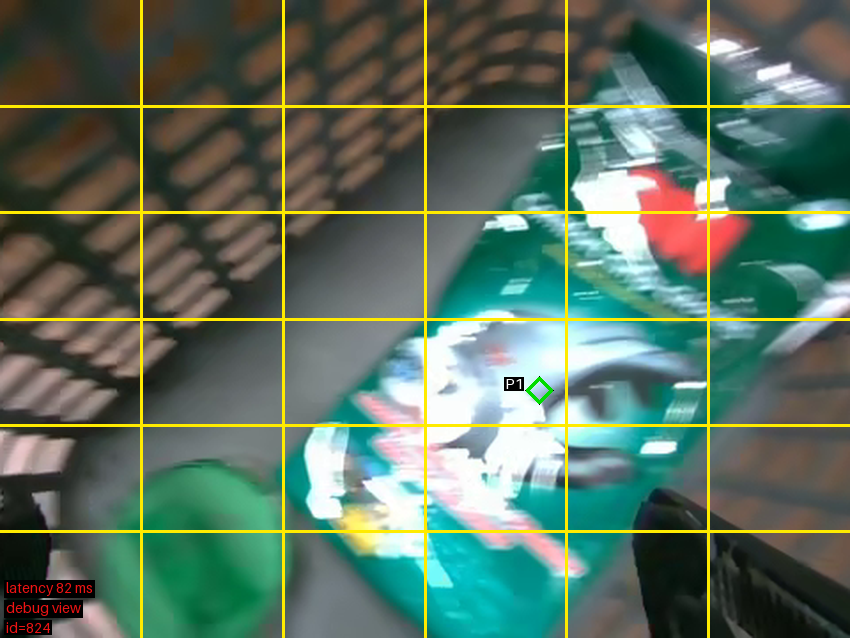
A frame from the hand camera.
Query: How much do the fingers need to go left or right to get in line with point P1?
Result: 87 mm to the right
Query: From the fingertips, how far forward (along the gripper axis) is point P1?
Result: 145 mm
